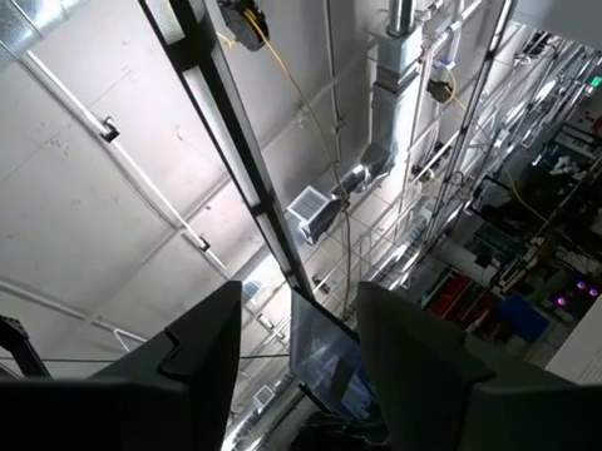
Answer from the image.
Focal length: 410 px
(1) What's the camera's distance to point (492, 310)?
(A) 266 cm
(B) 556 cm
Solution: B
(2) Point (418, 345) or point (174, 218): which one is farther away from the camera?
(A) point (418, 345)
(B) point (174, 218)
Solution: B
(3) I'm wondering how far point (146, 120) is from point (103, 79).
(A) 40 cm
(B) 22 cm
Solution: A
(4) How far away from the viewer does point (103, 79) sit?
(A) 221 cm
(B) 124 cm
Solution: A
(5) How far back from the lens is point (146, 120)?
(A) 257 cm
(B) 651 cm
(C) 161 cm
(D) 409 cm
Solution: A
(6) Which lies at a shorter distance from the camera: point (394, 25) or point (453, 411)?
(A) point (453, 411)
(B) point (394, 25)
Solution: A
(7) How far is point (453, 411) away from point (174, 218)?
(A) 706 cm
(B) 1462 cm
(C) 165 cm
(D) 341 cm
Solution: D
